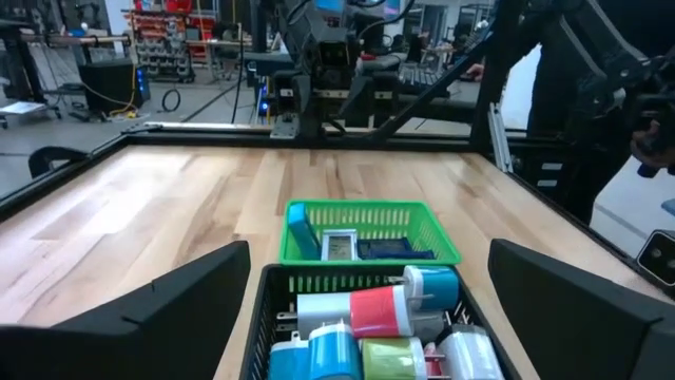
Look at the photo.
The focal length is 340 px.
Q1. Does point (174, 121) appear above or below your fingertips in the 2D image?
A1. above

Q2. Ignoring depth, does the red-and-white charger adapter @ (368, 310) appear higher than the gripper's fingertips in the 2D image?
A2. no

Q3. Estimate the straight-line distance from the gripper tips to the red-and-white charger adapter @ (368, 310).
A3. approx. 10.9 centimetres

